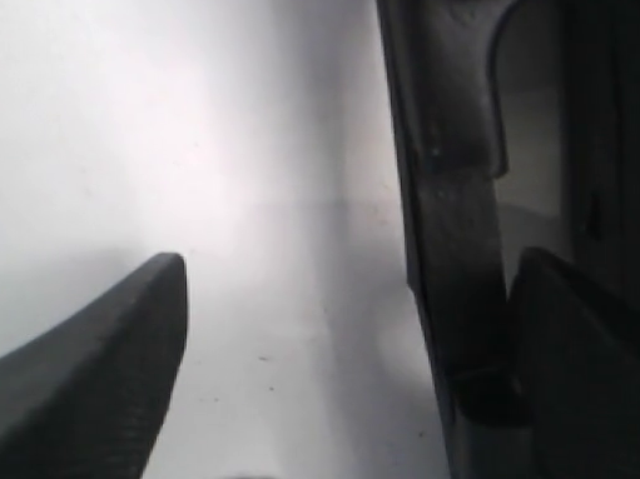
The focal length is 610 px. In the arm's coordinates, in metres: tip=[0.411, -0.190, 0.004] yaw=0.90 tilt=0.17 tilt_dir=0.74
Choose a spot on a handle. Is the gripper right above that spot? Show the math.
Handle: pixel (454, 248)
Going straight down, the gripper lands at: (334, 253)
Error right in the picture ≈ 0.016 m
Error up in the picture ≈ 0.019 m
Picture right, in the arm's axes = (cos(yaw), sin(yaw)) = (cos(0.90), sin(0.90)) = (0.622, 0.783)
Picture up, in the arm's axes = (-sin(yaw), cos(yaw)) = (-0.783, 0.622)
Move = error right × picture right + error up × picture up = 0.016 × (0.622, 0.783) + 0.019 × (-0.783, 0.622) = (-0.005, 0.024) m
Goal = tip + move = (0.411, -0.190) + (-0.005, 0.024) = (0.406, -0.166) m
Length of the move = √((-0.005)² + 0.024²) = 0.025 m
Lined up (within 0.02 m)? 0.025 ≥ 0.02, so no
